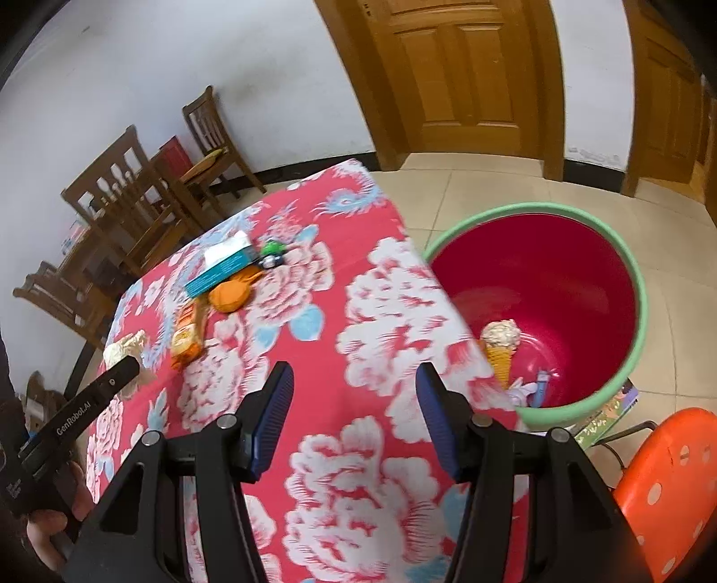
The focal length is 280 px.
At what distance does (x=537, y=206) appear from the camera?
25.9 centimetres

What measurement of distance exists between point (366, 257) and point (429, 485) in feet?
0.66

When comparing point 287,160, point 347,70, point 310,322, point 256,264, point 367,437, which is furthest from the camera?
point 287,160

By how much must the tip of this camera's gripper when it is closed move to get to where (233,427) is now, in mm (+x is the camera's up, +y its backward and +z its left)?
(-3, 58, 38)

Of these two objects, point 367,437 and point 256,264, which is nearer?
point 367,437

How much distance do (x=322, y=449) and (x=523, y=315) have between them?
0.39 m

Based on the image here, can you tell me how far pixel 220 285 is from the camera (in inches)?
11.12

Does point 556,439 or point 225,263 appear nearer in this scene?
point 556,439

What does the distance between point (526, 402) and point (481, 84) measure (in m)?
1.40

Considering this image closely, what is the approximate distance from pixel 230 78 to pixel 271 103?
1.204 feet

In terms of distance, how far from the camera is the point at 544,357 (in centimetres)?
37.5

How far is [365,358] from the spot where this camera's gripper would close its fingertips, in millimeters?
72

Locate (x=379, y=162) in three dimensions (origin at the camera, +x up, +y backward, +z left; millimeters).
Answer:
(761, -1422, -133)

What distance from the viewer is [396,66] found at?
3.459 feet

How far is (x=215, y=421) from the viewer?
0.238 ft

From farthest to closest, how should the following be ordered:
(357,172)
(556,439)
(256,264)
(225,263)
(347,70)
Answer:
(347,70)
(357,172)
(256,264)
(225,263)
(556,439)

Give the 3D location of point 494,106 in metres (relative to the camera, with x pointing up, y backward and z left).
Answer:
(0.971, -1.019, -0.704)

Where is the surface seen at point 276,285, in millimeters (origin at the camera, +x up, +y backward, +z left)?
(13, -284, 84)

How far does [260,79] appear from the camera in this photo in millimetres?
1165

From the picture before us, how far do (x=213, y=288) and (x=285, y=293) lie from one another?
0.317ft

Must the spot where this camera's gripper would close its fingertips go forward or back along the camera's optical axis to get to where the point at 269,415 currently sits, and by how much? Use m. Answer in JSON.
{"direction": "back", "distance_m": 0.045}

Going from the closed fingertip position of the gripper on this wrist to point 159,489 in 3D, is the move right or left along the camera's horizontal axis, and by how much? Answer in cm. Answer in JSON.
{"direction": "left", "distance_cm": 5.2}

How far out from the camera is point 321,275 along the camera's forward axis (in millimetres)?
268

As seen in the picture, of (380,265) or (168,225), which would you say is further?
(168,225)

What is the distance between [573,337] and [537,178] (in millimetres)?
1106

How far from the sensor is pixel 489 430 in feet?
0.23

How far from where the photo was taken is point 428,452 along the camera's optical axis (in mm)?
146
